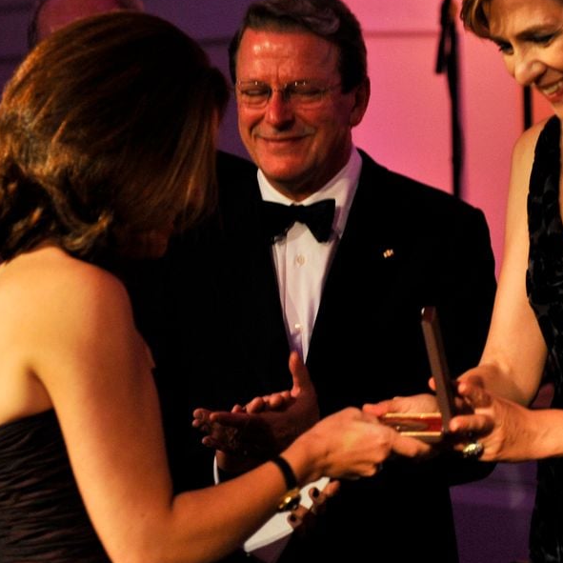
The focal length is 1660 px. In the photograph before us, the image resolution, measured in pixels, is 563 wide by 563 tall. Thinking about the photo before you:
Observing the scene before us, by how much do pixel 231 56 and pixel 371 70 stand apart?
1841 millimetres

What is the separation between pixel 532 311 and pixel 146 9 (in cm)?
248

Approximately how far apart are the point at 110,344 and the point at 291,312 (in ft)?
3.12

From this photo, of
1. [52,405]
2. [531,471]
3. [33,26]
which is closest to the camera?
[52,405]

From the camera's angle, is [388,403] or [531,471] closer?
[388,403]

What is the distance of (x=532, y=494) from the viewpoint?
174 inches

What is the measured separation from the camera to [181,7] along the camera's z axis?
476 centimetres

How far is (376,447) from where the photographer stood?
2.14 m

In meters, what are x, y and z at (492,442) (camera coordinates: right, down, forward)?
(0.28, 0.21, 2.18)

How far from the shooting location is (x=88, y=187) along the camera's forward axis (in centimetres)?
200

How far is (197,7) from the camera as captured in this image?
4.72 metres

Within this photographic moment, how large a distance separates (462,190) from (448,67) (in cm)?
35

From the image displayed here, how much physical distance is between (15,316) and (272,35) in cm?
105

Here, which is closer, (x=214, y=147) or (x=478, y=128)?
(x=214, y=147)

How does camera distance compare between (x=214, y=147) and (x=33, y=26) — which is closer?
(x=214, y=147)

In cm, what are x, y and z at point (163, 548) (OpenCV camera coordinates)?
(-14, 31, 192)

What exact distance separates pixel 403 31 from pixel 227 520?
3058mm

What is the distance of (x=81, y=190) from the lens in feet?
6.57

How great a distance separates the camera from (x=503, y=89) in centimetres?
511

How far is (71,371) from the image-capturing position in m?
1.90

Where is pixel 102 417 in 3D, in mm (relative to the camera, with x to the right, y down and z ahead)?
(-204, 155, 1899)

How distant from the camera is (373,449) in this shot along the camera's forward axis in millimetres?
2137

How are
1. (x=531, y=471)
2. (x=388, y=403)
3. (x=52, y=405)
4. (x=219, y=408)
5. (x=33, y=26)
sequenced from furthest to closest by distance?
(x=531, y=471) > (x=33, y=26) > (x=219, y=408) > (x=388, y=403) > (x=52, y=405)
